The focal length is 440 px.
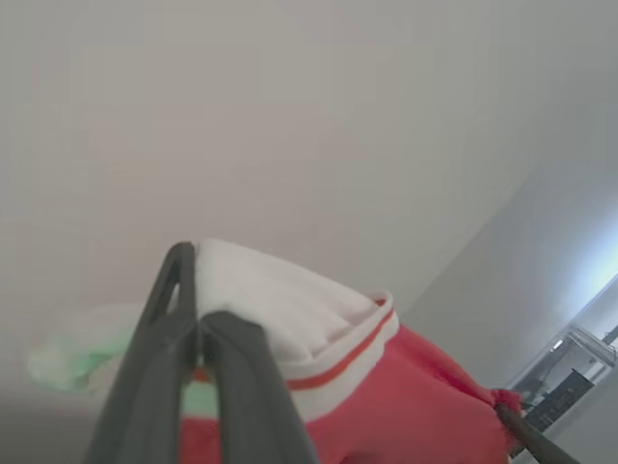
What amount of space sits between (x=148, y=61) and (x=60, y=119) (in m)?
0.074

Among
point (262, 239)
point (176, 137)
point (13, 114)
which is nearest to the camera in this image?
point (13, 114)

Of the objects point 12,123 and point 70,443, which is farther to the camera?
point 70,443

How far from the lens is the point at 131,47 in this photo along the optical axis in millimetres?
275

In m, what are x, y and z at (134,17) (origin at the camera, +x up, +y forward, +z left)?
(0.143, 0.268, 0.114)

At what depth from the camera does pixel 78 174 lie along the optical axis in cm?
30.2

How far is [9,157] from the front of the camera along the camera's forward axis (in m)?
0.267

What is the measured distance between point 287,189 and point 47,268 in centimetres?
22.8

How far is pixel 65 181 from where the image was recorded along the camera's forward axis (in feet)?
0.982

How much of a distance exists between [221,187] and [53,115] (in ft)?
0.504

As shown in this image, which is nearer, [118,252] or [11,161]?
[11,161]

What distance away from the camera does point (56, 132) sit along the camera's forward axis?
0.905 ft

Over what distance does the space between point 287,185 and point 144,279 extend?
161 mm

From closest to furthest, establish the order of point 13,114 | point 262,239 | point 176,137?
point 13,114 → point 176,137 → point 262,239

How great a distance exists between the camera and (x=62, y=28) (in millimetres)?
245

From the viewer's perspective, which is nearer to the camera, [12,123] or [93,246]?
[12,123]

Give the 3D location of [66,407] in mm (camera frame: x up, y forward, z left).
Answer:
(-189, 424, 253)

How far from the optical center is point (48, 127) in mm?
271

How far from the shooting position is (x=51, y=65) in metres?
0.252

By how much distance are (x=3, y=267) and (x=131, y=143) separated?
0.476 feet

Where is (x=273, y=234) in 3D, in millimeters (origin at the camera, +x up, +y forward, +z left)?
(-3, 446, 37)

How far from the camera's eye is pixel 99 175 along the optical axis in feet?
1.021

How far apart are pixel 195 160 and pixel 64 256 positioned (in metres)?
0.136
